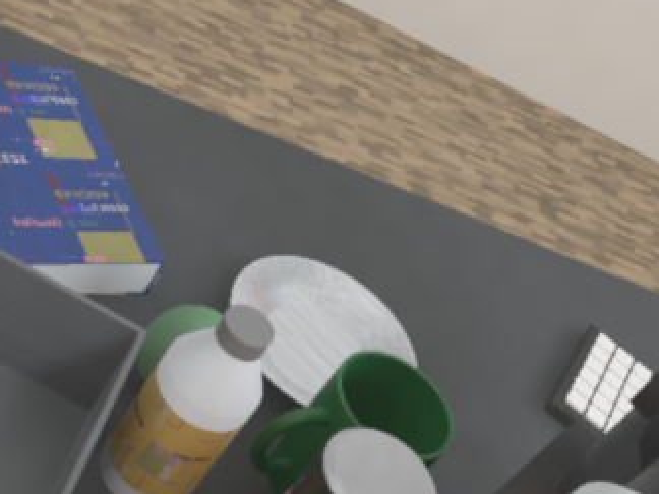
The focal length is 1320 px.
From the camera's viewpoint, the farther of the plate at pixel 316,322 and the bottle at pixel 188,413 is the plate.
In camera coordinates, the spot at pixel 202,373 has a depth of 0.72 m.
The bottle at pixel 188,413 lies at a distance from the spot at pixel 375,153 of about 2.27 m.
